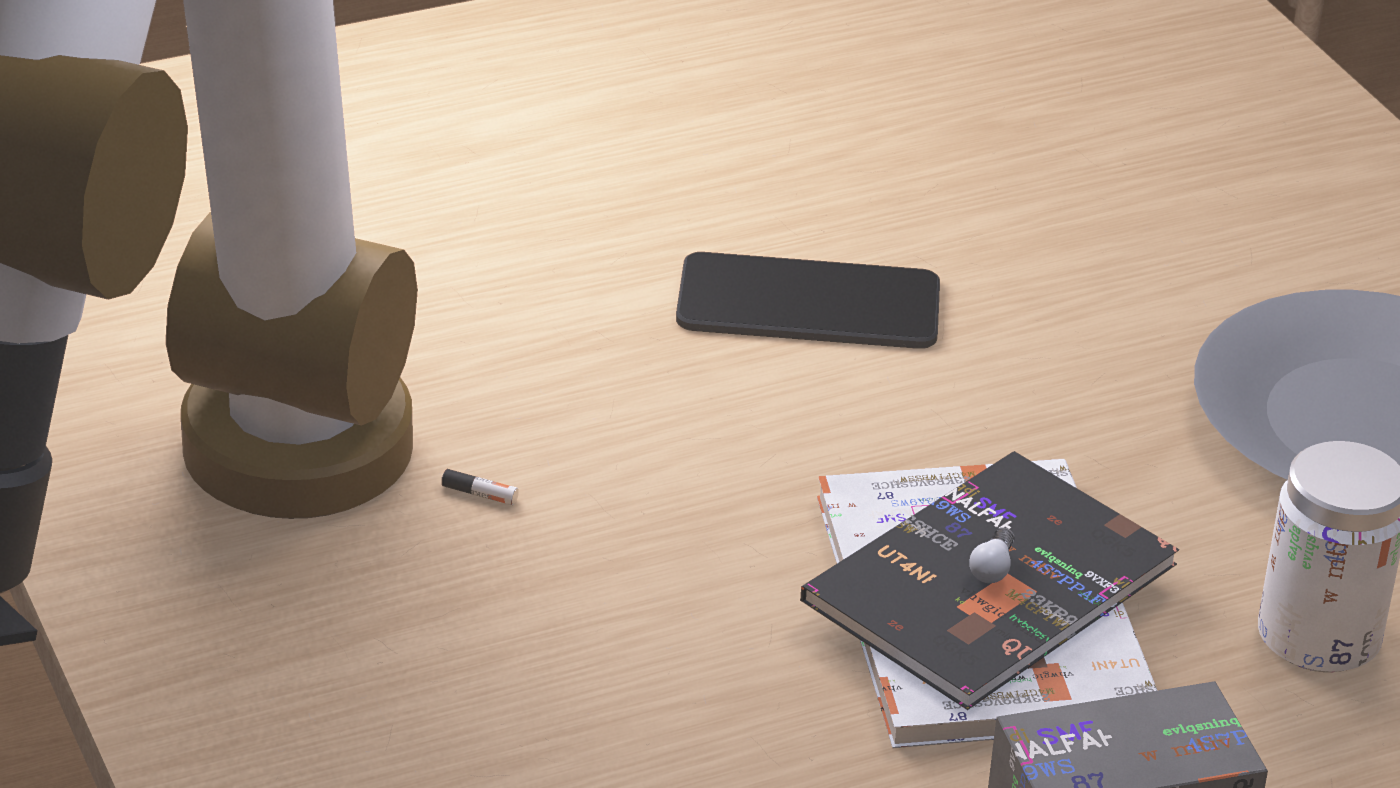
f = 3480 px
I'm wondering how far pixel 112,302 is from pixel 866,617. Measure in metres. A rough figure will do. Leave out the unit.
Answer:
0.5
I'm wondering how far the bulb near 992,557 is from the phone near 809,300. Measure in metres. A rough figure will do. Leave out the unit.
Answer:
0.3
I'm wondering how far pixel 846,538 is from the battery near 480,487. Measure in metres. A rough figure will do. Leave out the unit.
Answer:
0.2
